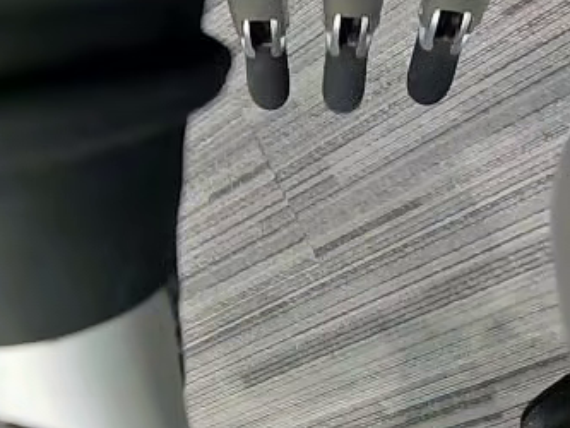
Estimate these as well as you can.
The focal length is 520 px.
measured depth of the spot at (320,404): 65.8 cm
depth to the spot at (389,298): 61.3 cm
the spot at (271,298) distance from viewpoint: 67.5 cm
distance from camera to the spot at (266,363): 68.4 cm
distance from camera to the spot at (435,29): 13.9 cm
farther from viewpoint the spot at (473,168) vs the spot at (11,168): the spot at (473,168)
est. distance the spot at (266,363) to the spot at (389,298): 19.3 cm
